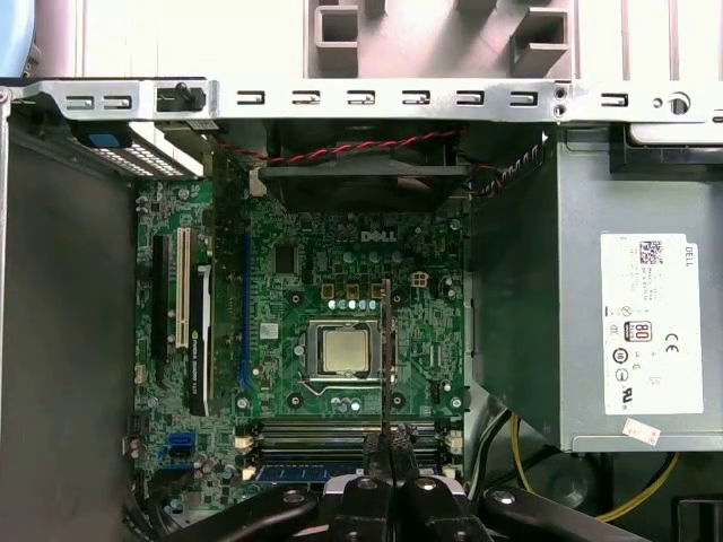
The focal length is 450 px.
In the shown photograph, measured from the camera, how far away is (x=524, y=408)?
23.2 cm

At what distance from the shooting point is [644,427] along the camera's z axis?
0.624 ft

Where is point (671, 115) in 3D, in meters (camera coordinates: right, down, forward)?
(0.128, -0.066, 0.181)

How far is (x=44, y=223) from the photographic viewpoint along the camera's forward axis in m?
0.234

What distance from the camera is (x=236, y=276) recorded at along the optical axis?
305 mm

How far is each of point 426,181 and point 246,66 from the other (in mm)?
226

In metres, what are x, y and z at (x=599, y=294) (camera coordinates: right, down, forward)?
(0.103, 0.007, 0.192)

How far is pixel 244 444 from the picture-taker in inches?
12.21

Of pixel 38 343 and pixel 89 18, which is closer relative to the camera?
pixel 38 343

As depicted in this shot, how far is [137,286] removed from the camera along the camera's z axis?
332 millimetres

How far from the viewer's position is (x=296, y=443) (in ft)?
1.071

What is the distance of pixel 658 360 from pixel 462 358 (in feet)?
0.503

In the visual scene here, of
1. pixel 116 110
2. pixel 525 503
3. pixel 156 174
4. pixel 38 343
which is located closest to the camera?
pixel 525 503

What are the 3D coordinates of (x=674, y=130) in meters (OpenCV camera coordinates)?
(0.129, -0.060, 0.182)

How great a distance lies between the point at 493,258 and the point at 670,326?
11.4 centimetres

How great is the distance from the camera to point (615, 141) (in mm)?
189

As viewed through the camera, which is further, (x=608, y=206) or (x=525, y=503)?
(x=608, y=206)

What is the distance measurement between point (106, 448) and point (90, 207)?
15.9cm

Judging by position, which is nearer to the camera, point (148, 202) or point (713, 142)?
point (713, 142)

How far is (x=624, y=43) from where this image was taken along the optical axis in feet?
1.162

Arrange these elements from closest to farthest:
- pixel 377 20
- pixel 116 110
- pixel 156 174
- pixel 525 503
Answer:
pixel 525 503, pixel 116 110, pixel 156 174, pixel 377 20

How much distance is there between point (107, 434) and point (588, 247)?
1.017 ft

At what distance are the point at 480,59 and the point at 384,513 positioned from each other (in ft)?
1.134
